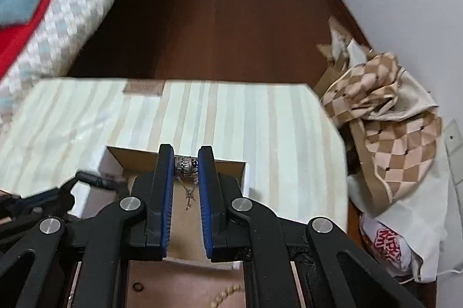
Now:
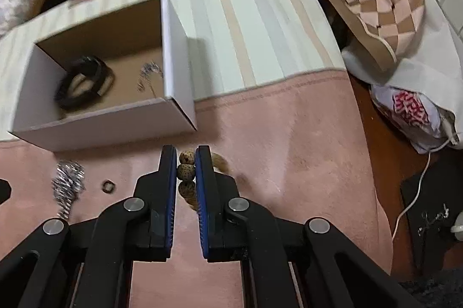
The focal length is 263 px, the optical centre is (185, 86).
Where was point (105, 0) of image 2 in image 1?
[163, 103]
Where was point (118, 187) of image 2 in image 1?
[147, 289]
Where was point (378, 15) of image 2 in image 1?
[391, 157]
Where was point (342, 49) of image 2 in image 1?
[348, 174]
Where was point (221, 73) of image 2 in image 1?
hidden
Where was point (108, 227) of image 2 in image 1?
on the gripper
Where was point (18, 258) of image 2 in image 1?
on the gripper
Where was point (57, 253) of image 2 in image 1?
on the gripper
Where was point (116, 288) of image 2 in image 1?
on the gripper
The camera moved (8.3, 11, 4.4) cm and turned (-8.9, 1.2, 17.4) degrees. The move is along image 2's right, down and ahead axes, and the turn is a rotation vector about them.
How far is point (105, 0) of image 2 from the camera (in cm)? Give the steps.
Same point in image 1: (163, 103)
Lens distortion: too large to triangulate
Depth ~ 39.0 cm
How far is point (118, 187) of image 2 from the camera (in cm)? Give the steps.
Same point in image 1: (147, 289)
Lens distortion: too large to triangulate
Depth ~ 23.4 cm
